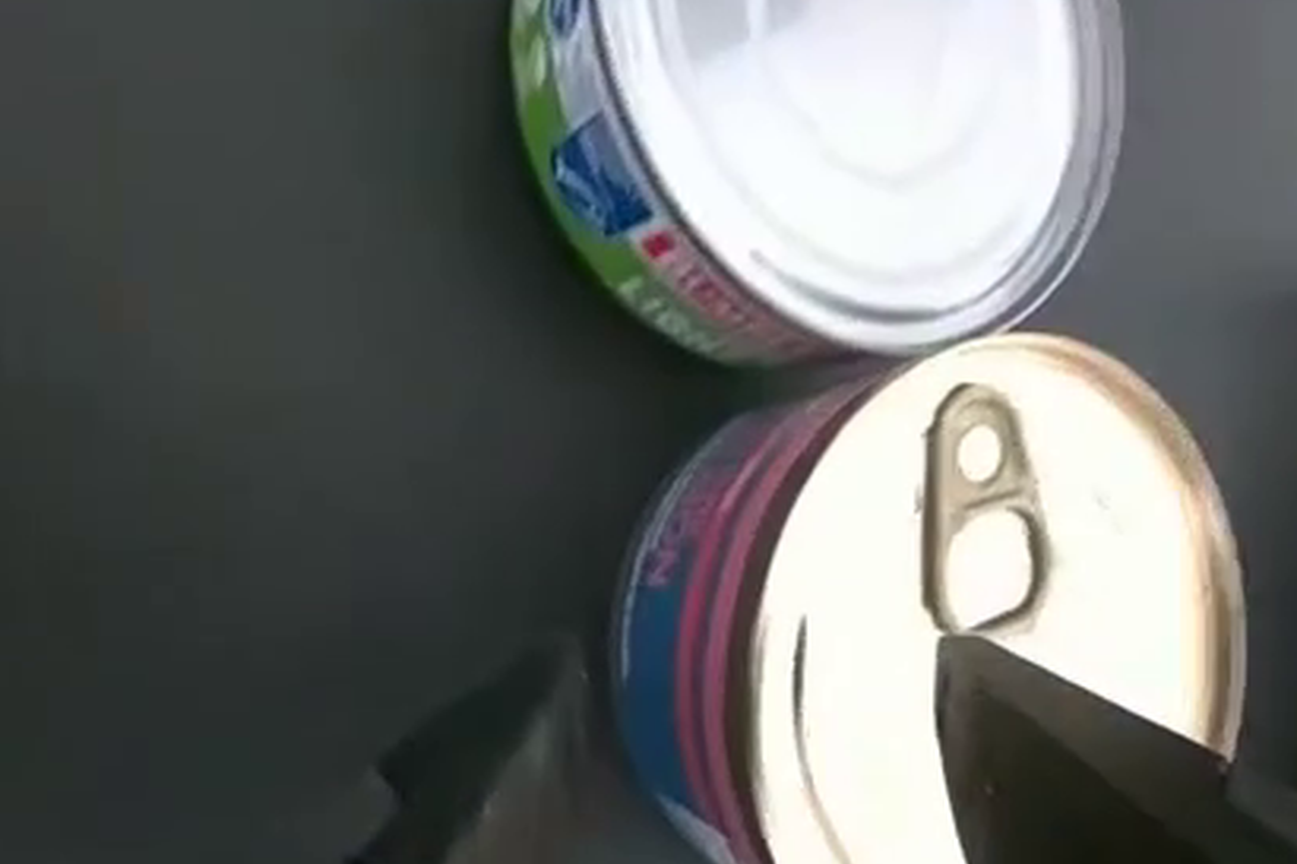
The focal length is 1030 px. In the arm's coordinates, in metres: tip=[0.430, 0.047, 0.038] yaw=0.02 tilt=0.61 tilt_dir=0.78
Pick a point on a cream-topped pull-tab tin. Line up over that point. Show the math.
Cream-topped pull-tab tin: pixel (881, 663)
Going straight down, the gripper lands at: (763, 677)
Gap right in the picture ~ 0.015 m
Gap up in the picture ~ 0.001 m
Picture right, in the arm's axes = (cos(yaw), sin(yaw)) = (cos(0.02), sin(0.02)) = (1.000, 0.020)
Picture up, in the arm's axes = (-sin(yaw), cos(yaw)) = (-0.020, 1.000)
Move = gap right * picture right + gap up * picture up = 0.015 * (1.000, 0.020) + 0.001 * (-0.020, 1.000) = (0.015, 0.001) m
Goal = tip + move = (0.430, 0.047) + (0.015, 0.001) = (0.445, 0.048) m
Length of the move = sqrt(0.015**2 + 0.001**2) = 0.015 m
Lined up to begin with (within 0.02 m)? 0.015 < 0.02, so yes
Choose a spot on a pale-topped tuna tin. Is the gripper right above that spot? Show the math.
Pale-topped tuna tin: pixel (830, 102)
Going straight down, the gripper lands at: (763, 677)
Gap right in the picture ~ 0.012 m
Gap up in the picture ~ 0.068 m
Picture right, in the arm's axes = (cos(yaw), sin(yaw)) = (cos(0.02), sin(0.02)) = (1.000, 0.020)
Picture up, in the arm's axes = (-sin(yaw), cos(yaw)) = (-0.020, 1.000)
Move = gap right * picture right + gap up * picture up = 0.012 * (1.000, 0.020) + 0.068 * (-0.020, 1.000) = (0.011, 0.068) m
Goal = tip + move = (0.430, 0.047) + (0.011, 0.068) = (0.441, 0.115) m
Length of the move = sqrt(0.011**2 + 0.068**2) = 0.069 m
Lined up (within 0.02 m)? 0.069 >= 0.02, so no
